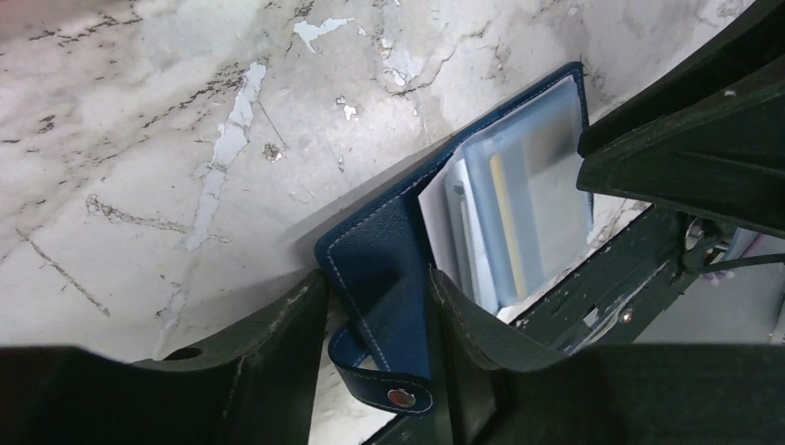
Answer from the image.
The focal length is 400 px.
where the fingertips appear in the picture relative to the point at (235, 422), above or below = above
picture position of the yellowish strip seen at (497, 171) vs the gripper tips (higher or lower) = higher
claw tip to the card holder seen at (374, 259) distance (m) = 0.011
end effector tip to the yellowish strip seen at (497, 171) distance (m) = 0.071
